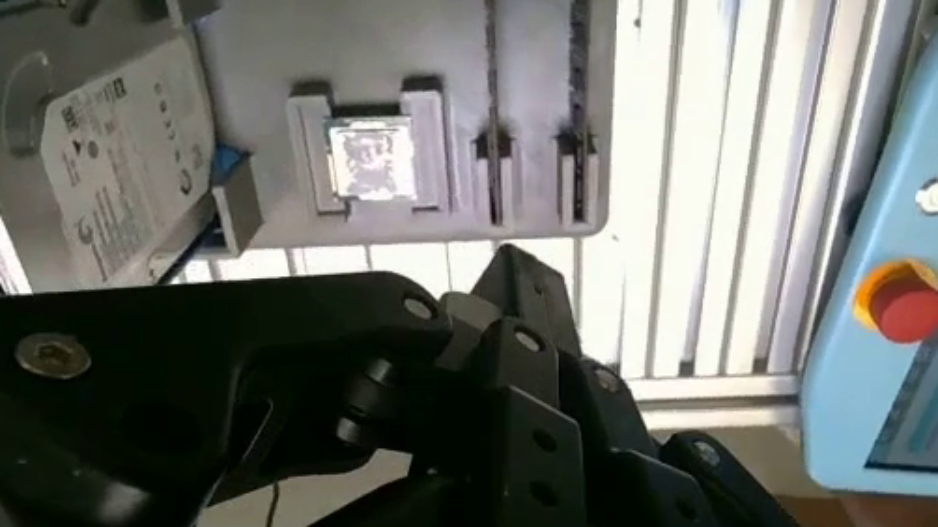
Prompt: Tell me whether the small silver chip is left or right of the hard drive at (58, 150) in the image.
Response: Right

Prompt: camera-relative depth of the small silver chip versus the hard drive: closer or farther?
Response: Farther

Prompt: Is the small silver chip narrow enough for the jaws at an opening of 0.77 inches? Write 1 for yes and 0 for no.
Response: 0

